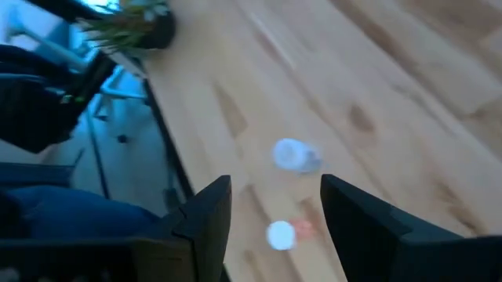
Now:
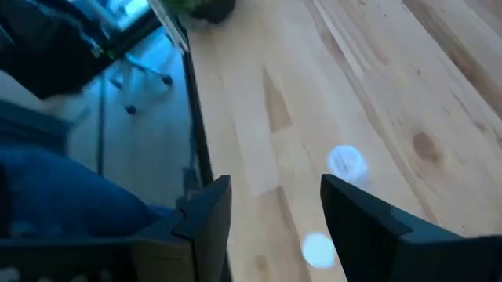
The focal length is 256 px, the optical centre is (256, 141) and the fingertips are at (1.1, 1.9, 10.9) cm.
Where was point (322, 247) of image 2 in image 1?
[284, 233]
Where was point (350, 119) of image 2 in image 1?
[295, 109]
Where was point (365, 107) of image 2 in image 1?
[305, 95]
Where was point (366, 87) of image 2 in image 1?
[301, 76]
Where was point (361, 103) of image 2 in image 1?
[301, 92]
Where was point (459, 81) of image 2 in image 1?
[376, 52]
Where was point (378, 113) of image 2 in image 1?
[316, 98]
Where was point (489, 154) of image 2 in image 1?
[411, 113]
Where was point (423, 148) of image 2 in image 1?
[358, 121]
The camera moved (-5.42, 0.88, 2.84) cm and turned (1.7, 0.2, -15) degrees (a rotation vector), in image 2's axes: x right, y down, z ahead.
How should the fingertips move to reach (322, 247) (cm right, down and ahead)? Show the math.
Same point in image 1: (284, 233)
Lens distortion: small
With the camera's turn undone = (284, 233) rotated by (-1.7, -0.2, 15) degrees = (257, 246)
Shift in x = 257 - 322 = -65 px
Pixels from centre = 257 - 256 = 1 px
Depth = (focal length * move right - pixels from centre * move ahead) / shift = (256 * (-5.42) - 1 * 2.84) / (-65) = (-1387.52 - 2.84) / (-65) = -1390.36 / (-65) = 21.4 cm
Right of the camera: about 5.6 cm
Down from the camera: about 9.0 cm
Offset = (right, down, depth) - fingertips = (5.6, 9.0, 21.4) - (1.1, 1.9, 10.9) = (4.5, 7.1, 10.5) cm
Between the fingers? no
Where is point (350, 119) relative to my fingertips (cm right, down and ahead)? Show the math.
Same point in image 1: (295, 109)
Lens distortion: small
With the camera's turn undone = (295, 109) rotated by (-1.7, -0.2, 15) degrees = (300, 128)
Shift in x = 300 - 350 = -50 px
Pixels from centre = 300 - 256 = 44 px
Depth = (focal length * move right - pixels from centre * move ahead) / shift = (256 * (-5.42) - 44 * 2.84) / (-50) = (-1387.52 - 124.96) / (-50) = -1512.48 / (-50) = 30.2 cm
Right of the camera = (x - centre x) * depth / focal length = (350 - 256) * 30.2 / 256 = 11.1 cm
Down from the camera = (y - centre y) * depth / focal length = (119 - 141) * 30.2 / 256 = -2.6 cm
Offset = (right, down, depth) - fingertips = (11.1, -2.6, 30.2) - (1.1, 1.9, 10.9) = (10.0, -4.5, 19.3) cm
Between the fingers? no
